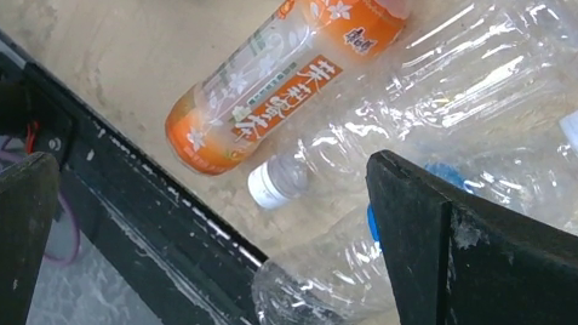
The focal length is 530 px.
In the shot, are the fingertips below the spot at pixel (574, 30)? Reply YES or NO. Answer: YES.
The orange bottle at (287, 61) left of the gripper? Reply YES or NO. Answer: NO
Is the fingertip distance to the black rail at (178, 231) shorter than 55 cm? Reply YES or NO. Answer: YES
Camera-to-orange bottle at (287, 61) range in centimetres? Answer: The distance from the camera to the orange bottle at (287, 61) is 31.1 cm.
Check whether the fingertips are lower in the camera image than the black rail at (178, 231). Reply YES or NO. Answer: NO.
